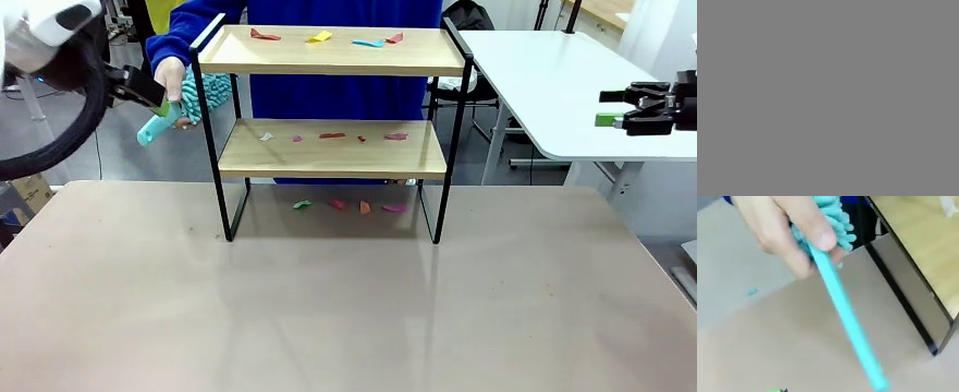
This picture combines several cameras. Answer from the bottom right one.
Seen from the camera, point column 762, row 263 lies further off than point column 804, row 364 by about 1119 millimetres.
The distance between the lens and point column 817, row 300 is 532 millimetres.
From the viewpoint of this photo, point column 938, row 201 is 376 millimetres away.
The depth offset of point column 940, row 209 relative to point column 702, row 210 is -1455 millimetres.
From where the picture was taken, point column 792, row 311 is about 533 millimetres away.
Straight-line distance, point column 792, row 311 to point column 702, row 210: 1521 millimetres.
